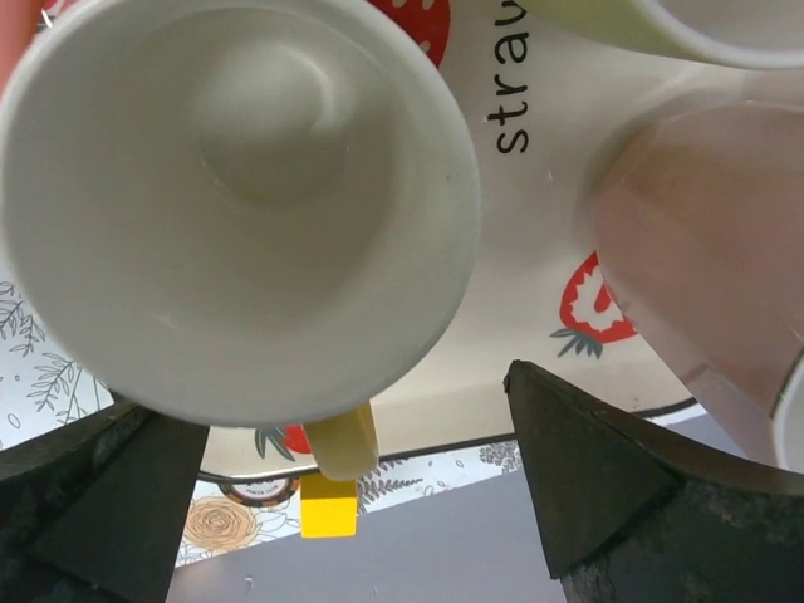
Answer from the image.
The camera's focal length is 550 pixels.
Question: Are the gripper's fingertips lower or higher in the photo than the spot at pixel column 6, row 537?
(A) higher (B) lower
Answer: A

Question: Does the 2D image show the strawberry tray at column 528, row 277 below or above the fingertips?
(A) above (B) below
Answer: A

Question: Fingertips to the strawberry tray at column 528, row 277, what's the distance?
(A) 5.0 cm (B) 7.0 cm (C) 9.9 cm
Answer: C

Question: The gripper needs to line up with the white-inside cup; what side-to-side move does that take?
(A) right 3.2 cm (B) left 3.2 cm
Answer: B

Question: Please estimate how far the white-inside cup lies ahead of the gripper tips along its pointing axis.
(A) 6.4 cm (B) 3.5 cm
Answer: B

